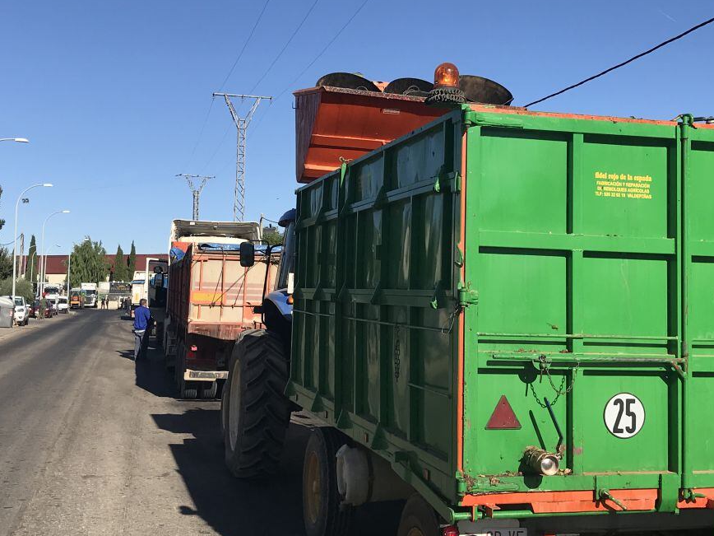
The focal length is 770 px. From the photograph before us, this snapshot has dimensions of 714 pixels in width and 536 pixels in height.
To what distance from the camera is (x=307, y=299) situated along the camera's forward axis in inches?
278

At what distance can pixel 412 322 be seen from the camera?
448 cm

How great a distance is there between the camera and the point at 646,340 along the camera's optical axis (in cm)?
405

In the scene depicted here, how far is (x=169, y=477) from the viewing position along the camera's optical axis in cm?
869

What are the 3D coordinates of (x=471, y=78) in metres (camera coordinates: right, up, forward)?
(1.20, 1.98, 7.99)

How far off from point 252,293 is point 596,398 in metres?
11.5

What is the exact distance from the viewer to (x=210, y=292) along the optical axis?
14.8 meters

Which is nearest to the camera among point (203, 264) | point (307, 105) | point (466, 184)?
point (466, 184)

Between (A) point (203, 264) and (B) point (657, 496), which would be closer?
(B) point (657, 496)

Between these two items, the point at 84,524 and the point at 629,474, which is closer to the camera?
the point at 629,474

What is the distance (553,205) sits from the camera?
13.3 ft

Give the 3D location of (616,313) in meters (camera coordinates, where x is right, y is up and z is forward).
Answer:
(1.38, -0.24, 4.04)

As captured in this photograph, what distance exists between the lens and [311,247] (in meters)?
7.19

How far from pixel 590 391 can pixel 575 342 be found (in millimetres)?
278

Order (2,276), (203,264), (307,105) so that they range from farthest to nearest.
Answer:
(2,276)
(203,264)
(307,105)

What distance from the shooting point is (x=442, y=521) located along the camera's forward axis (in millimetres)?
4093

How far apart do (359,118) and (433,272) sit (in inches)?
144

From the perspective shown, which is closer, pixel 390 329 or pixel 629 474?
pixel 629 474

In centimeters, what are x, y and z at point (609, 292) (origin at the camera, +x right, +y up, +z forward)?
(135, -13, 405)

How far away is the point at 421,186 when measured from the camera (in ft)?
14.5

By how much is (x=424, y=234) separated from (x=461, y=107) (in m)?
0.84

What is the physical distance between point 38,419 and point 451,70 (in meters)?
9.23

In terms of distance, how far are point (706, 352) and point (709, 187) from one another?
0.91 meters
